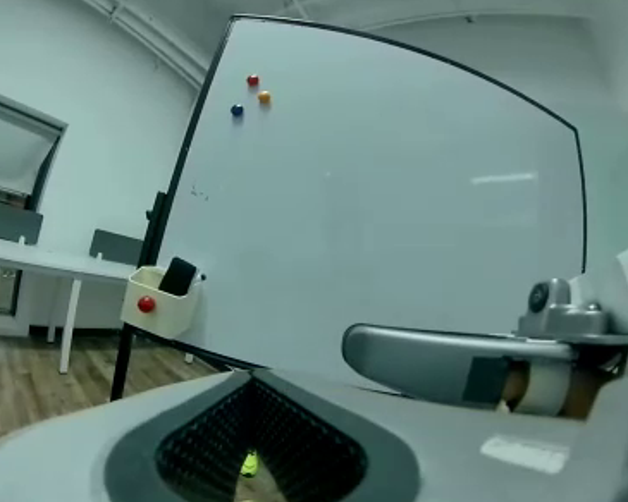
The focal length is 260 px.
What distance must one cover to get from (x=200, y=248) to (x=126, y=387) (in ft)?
5.298

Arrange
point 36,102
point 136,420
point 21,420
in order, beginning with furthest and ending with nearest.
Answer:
1. point 36,102
2. point 21,420
3. point 136,420

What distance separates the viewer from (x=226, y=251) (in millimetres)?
511

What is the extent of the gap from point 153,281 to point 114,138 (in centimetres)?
216.2

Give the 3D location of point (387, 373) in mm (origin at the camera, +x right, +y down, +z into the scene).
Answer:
(33, 52, 108)

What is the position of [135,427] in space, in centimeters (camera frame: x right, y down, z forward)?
(-4.9, 5.4, 5.6)

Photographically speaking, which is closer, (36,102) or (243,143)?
(243,143)

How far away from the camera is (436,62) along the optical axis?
62.5 centimetres

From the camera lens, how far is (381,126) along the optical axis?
22.78 inches

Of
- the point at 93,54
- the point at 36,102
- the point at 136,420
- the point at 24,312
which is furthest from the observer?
the point at 93,54

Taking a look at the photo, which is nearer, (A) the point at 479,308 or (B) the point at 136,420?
(B) the point at 136,420

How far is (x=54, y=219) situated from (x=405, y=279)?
2359 mm

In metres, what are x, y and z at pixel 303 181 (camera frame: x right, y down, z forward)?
(-0.018, -0.147, 0.544)

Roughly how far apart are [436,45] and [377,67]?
216.2 cm

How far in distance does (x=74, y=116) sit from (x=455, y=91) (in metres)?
2.453

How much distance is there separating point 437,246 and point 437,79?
0.441m

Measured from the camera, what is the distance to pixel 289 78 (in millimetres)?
565

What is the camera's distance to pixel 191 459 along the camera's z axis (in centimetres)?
6.2

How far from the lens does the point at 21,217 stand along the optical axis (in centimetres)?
107.9

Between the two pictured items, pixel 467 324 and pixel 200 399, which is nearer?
pixel 200 399

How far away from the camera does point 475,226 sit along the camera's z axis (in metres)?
0.587

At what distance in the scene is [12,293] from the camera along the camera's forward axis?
48.44 inches

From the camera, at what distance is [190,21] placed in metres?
1.788
